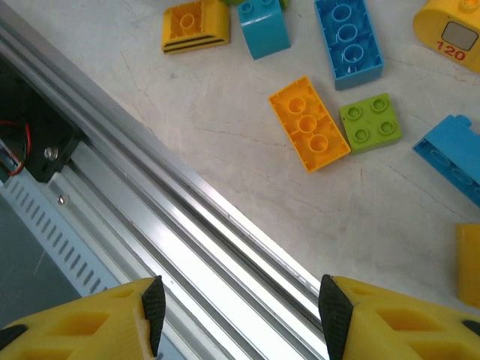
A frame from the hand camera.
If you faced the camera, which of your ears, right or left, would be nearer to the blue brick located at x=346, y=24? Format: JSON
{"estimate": "left"}
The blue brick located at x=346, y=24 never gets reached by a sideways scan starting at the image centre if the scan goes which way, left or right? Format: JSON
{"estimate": "left"}
